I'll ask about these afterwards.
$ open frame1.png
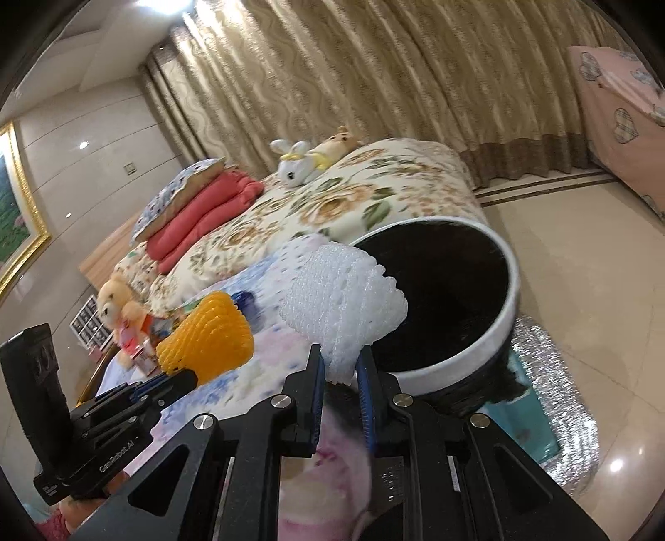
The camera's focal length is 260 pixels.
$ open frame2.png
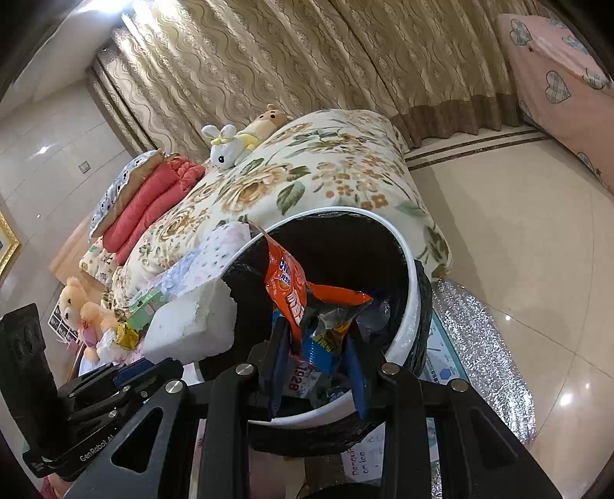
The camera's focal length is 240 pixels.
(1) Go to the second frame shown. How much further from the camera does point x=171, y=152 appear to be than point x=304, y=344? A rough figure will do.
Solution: ~133 centimetres
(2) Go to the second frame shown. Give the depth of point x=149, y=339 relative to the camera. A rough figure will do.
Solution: ~14 centimetres
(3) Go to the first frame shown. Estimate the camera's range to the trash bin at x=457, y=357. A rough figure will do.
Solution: ~14 centimetres
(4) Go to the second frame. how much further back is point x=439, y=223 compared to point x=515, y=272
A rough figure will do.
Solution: ~28 centimetres
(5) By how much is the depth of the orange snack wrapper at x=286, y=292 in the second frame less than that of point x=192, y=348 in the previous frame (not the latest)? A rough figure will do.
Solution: 5 centimetres
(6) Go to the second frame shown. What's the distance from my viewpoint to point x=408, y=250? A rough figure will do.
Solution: ~15 centimetres
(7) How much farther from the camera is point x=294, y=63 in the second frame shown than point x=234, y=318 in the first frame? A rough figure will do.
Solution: 84 centimetres
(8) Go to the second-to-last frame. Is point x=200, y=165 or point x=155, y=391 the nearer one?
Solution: point x=155, y=391
